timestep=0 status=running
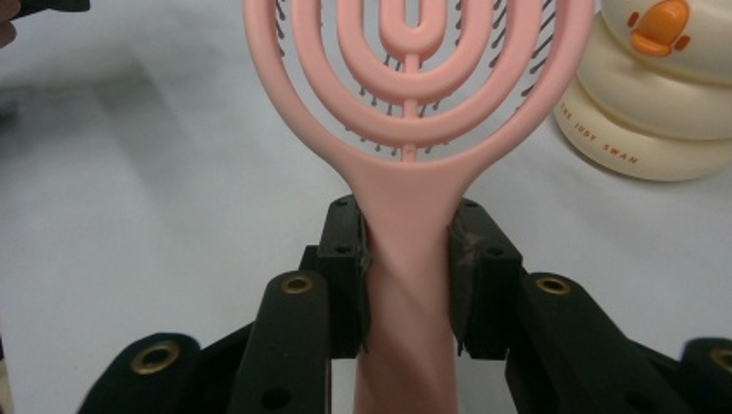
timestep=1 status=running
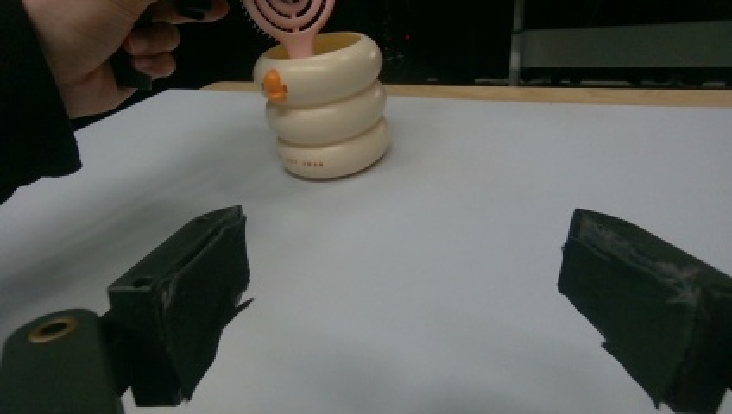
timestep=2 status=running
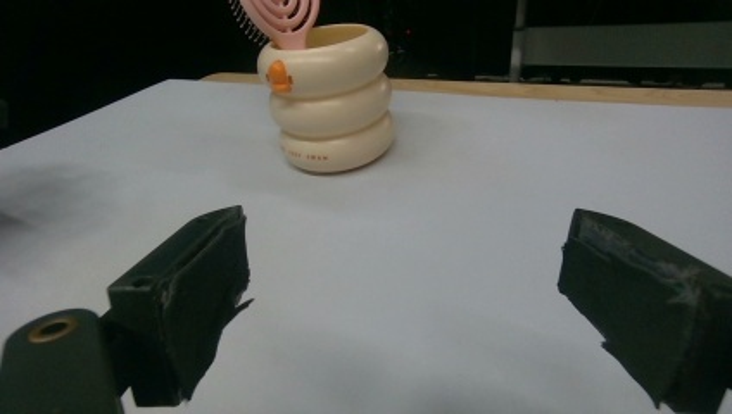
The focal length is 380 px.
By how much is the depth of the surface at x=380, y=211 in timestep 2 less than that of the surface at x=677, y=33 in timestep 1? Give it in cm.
103 centimeters
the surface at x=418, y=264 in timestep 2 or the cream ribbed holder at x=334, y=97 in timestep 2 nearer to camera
The surface at x=418, y=264 in timestep 2
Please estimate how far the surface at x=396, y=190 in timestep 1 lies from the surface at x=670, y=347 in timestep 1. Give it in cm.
23 centimeters
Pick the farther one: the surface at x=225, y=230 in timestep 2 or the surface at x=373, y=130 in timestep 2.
The surface at x=373, y=130 in timestep 2
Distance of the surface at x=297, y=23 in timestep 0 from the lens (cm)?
8 centimeters
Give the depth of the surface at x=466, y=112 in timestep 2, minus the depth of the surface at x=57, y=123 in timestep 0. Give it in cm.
11 centimeters
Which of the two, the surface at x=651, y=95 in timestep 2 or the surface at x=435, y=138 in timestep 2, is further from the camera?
The surface at x=651, y=95 in timestep 2
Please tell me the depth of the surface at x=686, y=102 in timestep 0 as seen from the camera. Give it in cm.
17 centimeters
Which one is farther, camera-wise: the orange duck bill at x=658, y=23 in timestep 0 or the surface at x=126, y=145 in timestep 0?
The surface at x=126, y=145 in timestep 0
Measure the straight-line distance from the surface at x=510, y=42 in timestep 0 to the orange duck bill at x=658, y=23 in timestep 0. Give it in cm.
13 centimeters
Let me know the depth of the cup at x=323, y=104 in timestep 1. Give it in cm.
28 centimeters
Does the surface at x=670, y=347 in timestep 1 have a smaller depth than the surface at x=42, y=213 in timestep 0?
Yes
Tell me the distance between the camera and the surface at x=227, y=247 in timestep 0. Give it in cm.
20 centimeters
